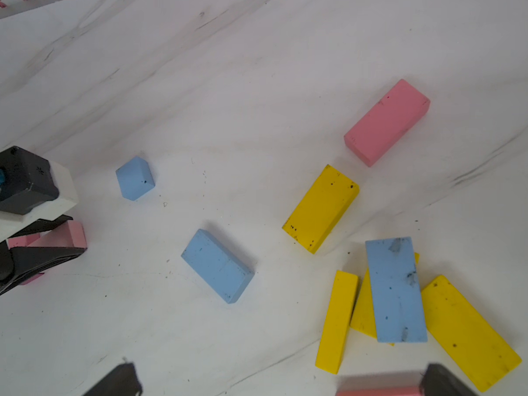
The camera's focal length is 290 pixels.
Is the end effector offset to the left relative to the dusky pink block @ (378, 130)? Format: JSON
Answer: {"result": true}
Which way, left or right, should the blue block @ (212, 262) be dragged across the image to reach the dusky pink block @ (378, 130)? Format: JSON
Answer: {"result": "right"}
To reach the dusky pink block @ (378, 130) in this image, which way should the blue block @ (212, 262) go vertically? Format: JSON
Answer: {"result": "up"}
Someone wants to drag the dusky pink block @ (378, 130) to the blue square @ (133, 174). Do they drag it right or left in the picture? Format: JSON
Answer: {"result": "left"}
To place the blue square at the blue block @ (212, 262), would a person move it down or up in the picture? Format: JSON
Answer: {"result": "down"}
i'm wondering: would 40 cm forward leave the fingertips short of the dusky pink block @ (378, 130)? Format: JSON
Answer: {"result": false}
